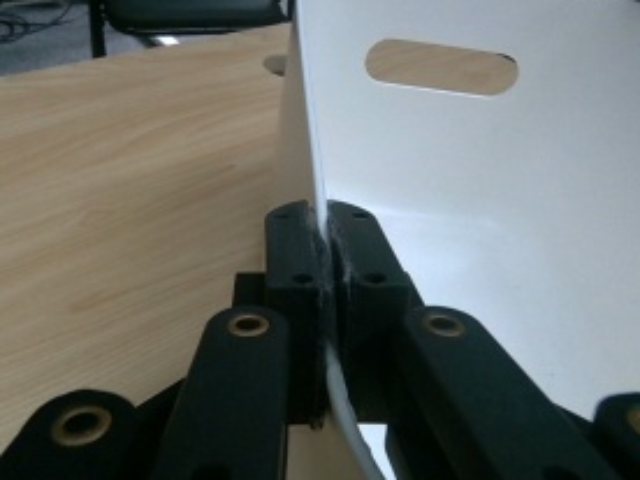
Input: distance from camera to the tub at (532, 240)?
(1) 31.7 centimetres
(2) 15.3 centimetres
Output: 1
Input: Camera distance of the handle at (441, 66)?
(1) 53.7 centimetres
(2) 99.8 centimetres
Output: 1
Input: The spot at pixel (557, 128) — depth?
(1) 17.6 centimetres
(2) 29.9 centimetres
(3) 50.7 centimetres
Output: 2
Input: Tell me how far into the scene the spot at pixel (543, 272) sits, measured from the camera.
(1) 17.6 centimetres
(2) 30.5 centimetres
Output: 2
